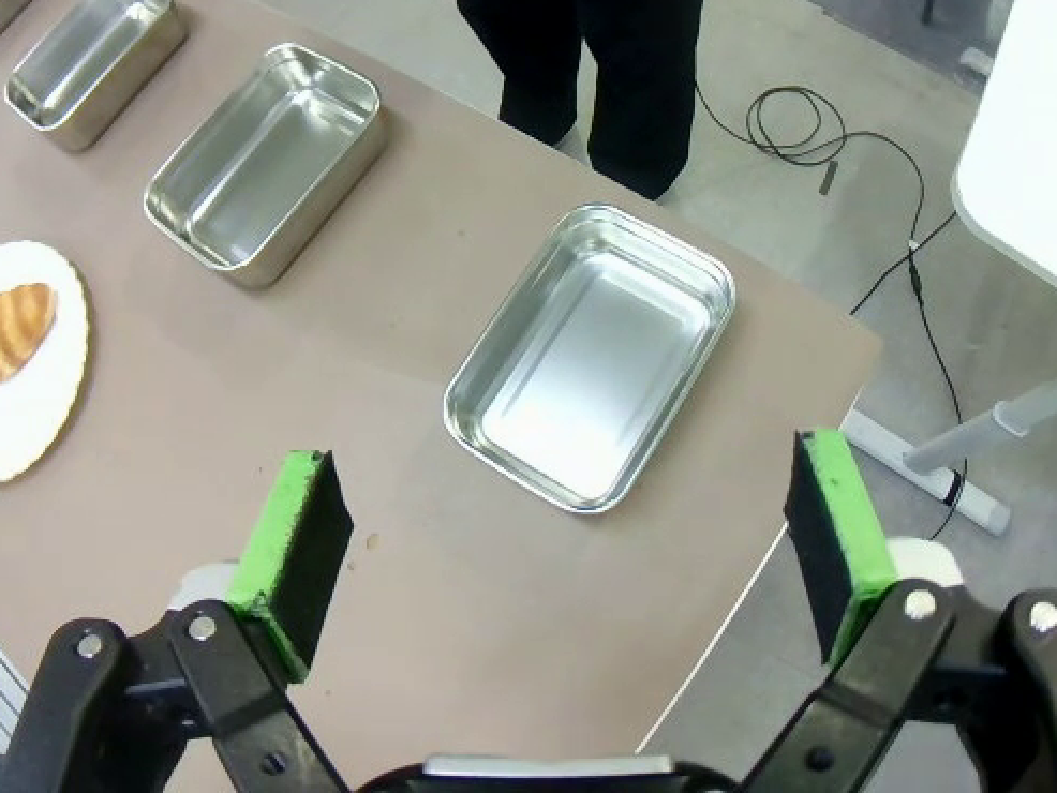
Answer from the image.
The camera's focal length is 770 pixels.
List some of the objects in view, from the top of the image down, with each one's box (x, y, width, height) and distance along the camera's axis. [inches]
rectangular metal tray: [144, 45, 242, 242]; 23.7 in
rectangular metal tray: [444, 206, 291, 306]; 20.6 in

